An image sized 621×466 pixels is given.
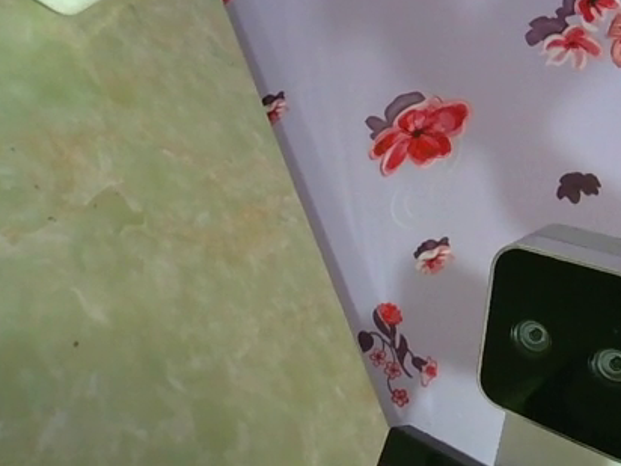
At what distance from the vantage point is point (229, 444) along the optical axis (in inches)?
14.46

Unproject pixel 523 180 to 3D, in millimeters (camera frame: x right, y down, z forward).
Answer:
(225, -56, 614)

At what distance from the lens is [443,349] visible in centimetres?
63.8

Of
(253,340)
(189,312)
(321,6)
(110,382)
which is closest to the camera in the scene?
(110,382)

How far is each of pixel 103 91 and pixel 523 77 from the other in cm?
42.0

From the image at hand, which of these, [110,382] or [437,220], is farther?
[437,220]

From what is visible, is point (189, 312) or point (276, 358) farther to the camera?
point (276, 358)

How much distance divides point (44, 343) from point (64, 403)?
3.1 centimetres

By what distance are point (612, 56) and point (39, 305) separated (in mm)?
564

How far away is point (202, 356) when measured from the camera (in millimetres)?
385

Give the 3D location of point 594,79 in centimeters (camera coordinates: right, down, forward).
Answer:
(28.8, -15.6, 59.1)

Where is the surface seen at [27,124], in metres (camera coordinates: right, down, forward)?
(-0.159, -0.061, 0.350)

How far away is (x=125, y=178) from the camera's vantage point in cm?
40.4

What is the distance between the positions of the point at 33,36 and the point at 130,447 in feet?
0.852

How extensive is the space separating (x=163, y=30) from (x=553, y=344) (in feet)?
1.653

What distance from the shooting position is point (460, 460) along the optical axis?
0.477ft

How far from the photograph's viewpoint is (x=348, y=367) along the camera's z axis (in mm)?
562

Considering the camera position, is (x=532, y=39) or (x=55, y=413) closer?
(x=55, y=413)

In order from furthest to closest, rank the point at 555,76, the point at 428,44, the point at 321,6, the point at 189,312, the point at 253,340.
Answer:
the point at 321,6, the point at 428,44, the point at 555,76, the point at 253,340, the point at 189,312

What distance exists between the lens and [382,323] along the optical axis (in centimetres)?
67.0

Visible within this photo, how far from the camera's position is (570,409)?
12.6 centimetres

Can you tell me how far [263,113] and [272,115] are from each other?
0.280ft

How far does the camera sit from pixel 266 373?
0.438 meters
